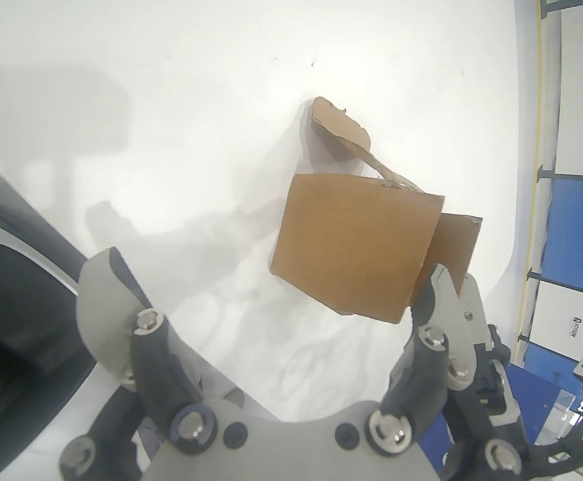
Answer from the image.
**Say the depth of the carton @ (x=353, y=249). In centimeters, please. Return JSON.**
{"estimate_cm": 16.4}

**Give the depth of point (x=116, y=326) relative to the camera. In centimeters, please. Return JSON.**
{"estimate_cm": 8.1}

**Which has the lower depth value, point (x=552, y=264) or point (x=126, y=214)? Return JSON.**
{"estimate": "point (x=126, y=214)"}

**Range to point (x=358, y=413)? In centimeters, please. Return JSON.**
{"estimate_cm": 6.2}

**How far back from the lens is point (x=175, y=41)? In centimeters, please. Return JSON.**
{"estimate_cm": 14.7}

**At what distance from the camera does point (x=376, y=187) appear? In centimeters, please. Return JSON.**
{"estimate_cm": 15.4}

**How far apart, point to point, are point (x=376, y=187) and the carton @ (x=353, y=249)? In centimeters, please. Return JSON.**
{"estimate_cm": 3.9}

